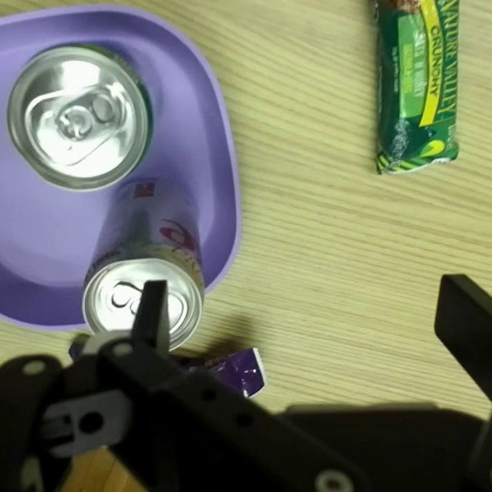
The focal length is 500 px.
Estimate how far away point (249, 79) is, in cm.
28.9
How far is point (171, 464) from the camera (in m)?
0.099
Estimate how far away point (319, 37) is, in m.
0.280
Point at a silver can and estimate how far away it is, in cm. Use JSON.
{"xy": [78, 103], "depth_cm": 18.8}
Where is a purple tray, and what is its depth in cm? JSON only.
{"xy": [11, 227], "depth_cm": 32.2}
